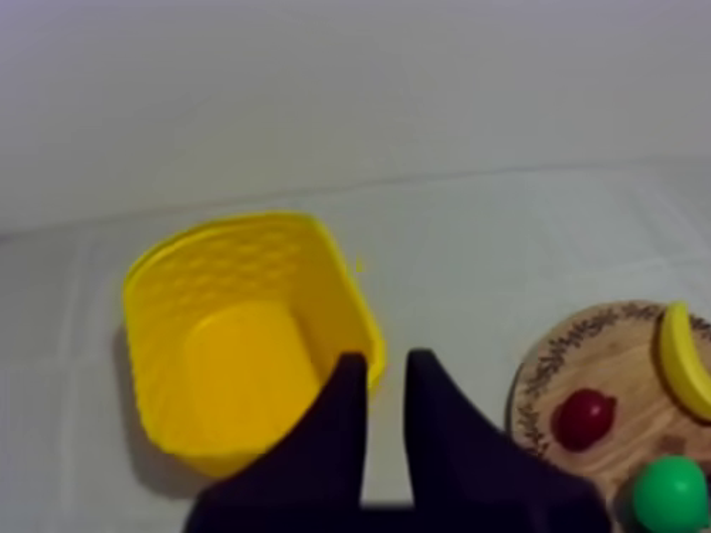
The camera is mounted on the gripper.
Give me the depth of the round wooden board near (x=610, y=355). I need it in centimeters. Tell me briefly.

The round wooden board near (x=610, y=355) sits 52.6 cm from the camera.

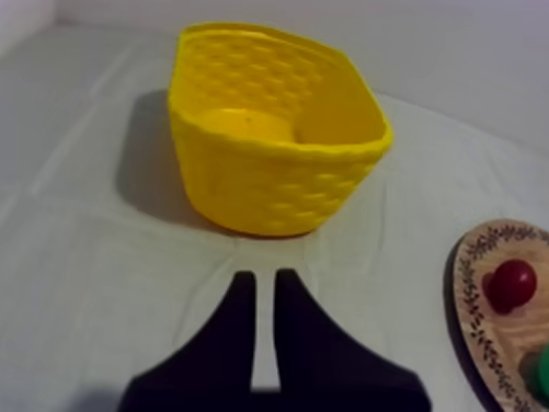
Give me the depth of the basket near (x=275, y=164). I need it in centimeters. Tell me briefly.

The basket near (x=275, y=164) sits 31.6 cm from the camera.

